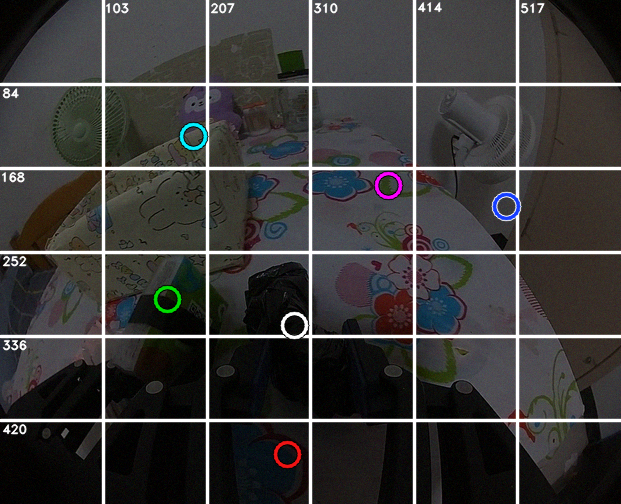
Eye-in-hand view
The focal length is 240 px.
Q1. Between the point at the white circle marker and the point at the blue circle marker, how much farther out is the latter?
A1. The gap is 73.1 cm.

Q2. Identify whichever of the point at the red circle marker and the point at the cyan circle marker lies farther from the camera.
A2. I think the point at the cyan circle marker.

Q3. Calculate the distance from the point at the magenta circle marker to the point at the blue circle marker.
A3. 106.9 cm

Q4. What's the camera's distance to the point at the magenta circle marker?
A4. It's 25.1 cm away.

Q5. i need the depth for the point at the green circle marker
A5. About 10.5 cm.

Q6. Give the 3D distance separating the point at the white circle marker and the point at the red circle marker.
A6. I get 7.3 cm.

